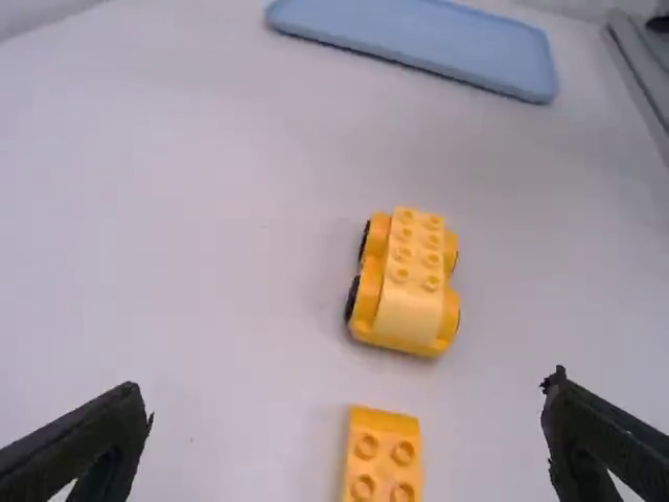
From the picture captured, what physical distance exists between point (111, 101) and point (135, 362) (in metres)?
0.251

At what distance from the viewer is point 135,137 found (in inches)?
12.50

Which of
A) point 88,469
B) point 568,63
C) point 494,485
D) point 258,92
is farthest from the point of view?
point 568,63

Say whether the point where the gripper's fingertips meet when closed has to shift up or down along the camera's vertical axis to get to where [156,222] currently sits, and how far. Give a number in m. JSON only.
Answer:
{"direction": "up", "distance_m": 0.056}

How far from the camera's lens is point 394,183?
1.090 ft

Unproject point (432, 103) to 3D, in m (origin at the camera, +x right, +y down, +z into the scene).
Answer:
(0.095, -0.163, 0.437)

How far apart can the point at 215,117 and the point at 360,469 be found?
30.2 cm

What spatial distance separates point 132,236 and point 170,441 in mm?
131

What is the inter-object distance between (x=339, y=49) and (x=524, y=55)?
0.275 meters

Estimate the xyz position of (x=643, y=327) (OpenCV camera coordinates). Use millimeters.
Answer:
(203, 49, 273)

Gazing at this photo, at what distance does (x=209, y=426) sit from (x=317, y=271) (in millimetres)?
109

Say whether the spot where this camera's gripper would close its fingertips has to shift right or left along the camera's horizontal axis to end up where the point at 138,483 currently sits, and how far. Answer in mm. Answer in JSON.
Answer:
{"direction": "left", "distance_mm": 86}

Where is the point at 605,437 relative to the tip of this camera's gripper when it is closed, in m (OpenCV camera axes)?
(0.047, -0.002, -0.022)

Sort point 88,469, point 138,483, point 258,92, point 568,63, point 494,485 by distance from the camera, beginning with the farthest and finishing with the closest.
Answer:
point 568,63
point 258,92
point 494,485
point 138,483
point 88,469

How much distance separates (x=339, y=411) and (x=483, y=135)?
319 mm

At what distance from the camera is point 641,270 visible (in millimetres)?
313

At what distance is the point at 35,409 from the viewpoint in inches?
7.10

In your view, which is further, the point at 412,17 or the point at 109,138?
the point at 412,17

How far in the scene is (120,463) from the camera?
0.084m

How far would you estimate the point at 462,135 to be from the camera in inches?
15.80

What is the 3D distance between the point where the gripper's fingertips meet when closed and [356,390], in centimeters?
12.2

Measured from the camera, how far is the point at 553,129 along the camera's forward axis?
0.444m

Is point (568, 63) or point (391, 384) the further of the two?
point (568, 63)

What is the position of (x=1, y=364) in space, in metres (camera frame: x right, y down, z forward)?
(-0.161, 0.051, 0.190)

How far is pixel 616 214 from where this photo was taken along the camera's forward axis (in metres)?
0.356

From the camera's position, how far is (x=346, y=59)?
476 mm
